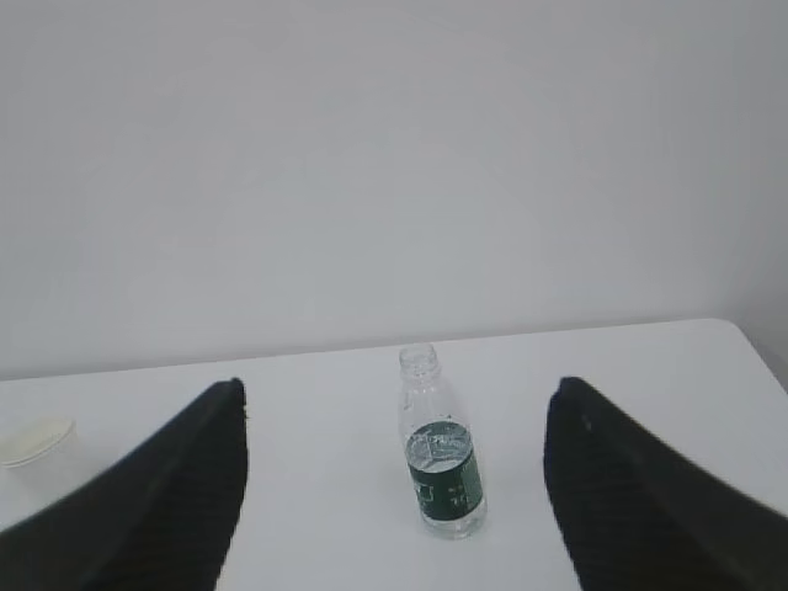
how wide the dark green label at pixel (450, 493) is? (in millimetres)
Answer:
roughly 53 mm
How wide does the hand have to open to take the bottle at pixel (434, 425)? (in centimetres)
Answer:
The bottle at pixel (434, 425): about 5.3 cm.
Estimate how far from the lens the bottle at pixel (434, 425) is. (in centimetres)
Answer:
Maybe 47.1 cm.
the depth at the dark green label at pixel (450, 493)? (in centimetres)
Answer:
48.8 cm or so.
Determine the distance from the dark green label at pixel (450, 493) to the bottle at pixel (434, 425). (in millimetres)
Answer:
The distance is about 62 mm.
